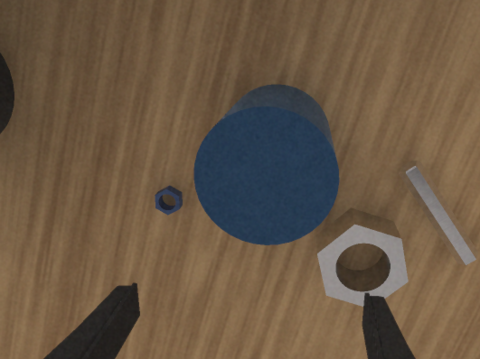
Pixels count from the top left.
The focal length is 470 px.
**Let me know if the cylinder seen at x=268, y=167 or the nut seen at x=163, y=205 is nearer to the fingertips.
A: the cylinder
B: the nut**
A

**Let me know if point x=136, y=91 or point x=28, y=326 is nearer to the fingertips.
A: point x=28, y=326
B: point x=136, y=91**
B

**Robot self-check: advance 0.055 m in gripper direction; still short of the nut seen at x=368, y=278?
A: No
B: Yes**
B

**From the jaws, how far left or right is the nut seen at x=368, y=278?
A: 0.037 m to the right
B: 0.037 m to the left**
A

